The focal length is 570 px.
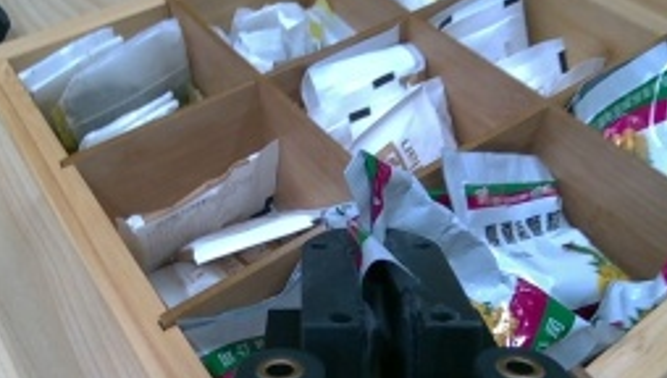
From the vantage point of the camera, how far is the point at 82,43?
0.217 metres

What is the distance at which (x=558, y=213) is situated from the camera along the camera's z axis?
0.628ft

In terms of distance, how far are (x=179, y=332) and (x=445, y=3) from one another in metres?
0.173

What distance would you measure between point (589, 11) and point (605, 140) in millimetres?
88

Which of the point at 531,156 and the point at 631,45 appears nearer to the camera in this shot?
the point at 531,156

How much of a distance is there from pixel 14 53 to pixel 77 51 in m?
0.023

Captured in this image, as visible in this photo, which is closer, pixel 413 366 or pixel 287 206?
pixel 413 366

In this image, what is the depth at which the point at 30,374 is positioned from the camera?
0.204m

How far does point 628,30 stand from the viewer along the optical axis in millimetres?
233

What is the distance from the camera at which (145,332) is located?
0.135m

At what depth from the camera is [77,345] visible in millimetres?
213

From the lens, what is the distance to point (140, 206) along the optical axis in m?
0.193

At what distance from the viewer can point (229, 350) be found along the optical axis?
142 millimetres

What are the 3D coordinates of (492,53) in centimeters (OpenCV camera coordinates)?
(6.8, -5.7, 25.1)

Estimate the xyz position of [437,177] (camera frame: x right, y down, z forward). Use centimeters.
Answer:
(3.0, -0.3, 16.8)

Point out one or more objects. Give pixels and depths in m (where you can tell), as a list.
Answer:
- packet [389,213]
- box [90,237]: 0.155 m

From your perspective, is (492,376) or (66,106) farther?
(66,106)
